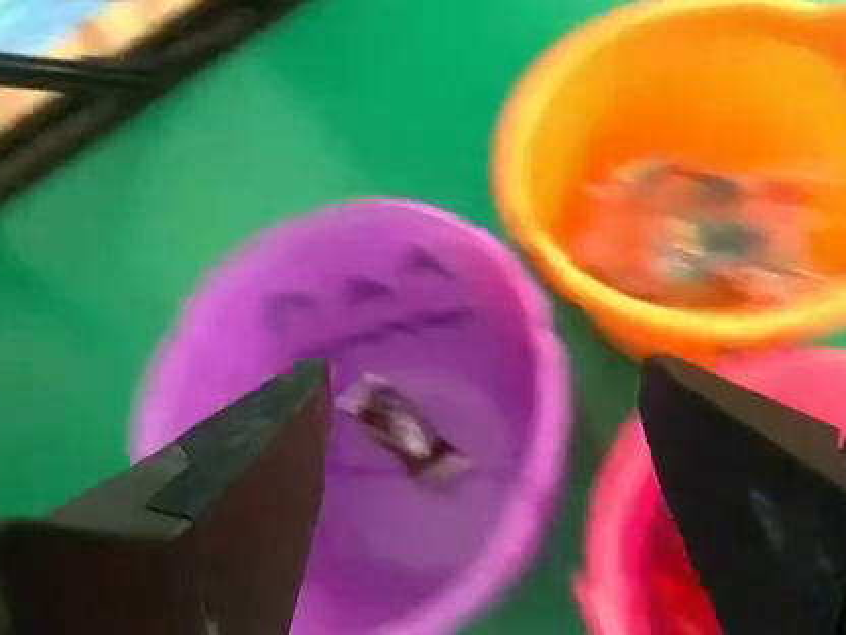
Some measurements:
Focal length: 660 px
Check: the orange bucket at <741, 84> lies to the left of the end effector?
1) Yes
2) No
2)
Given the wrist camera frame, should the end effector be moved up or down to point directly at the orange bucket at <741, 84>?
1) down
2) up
2)
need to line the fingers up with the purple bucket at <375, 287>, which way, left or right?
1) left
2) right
1)
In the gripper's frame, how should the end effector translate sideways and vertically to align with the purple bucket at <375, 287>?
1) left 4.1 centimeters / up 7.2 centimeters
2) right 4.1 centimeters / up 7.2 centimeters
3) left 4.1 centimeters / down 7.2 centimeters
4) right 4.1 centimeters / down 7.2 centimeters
3)
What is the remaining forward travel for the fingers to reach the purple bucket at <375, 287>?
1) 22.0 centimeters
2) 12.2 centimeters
1)
